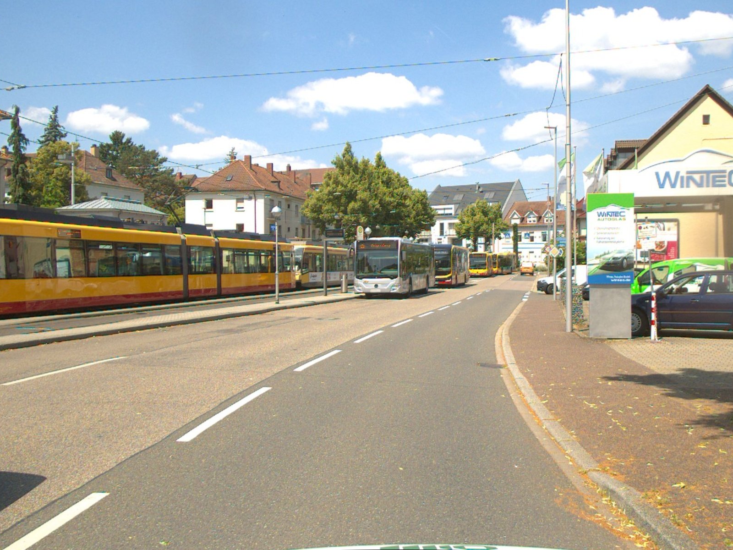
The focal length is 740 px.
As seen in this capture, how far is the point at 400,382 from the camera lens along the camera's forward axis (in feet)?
34.0

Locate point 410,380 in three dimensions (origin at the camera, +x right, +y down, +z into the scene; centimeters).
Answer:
(64, 145, 1070)

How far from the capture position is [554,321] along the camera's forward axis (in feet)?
71.7

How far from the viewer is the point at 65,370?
36.8 feet

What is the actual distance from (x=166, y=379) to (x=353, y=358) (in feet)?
11.8

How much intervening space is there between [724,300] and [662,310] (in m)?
1.33

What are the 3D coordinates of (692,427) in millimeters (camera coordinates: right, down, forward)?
(3146, 1403, 7009)

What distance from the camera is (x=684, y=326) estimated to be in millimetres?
16066

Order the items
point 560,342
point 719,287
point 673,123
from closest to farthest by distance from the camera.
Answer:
1. point 560,342
2. point 719,287
3. point 673,123

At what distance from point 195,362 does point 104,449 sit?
18.4 ft

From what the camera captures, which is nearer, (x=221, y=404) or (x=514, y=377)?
(x=221, y=404)

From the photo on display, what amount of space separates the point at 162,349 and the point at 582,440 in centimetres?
947

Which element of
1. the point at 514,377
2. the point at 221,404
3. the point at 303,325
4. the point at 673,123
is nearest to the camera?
the point at 221,404

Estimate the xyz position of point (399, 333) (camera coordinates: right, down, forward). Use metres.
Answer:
(0.80, 1.35, 17.81)

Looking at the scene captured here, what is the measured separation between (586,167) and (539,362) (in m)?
28.0

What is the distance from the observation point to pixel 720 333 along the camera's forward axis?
16.7m

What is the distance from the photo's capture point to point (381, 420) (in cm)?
779

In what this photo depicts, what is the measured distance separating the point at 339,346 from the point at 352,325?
5.45 metres

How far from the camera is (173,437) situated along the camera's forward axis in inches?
273

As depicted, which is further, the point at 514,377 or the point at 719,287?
the point at 719,287

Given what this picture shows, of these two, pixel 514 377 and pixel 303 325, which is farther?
pixel 303 325

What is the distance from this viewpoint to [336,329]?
18840 millimetres

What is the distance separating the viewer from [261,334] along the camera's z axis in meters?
17.1
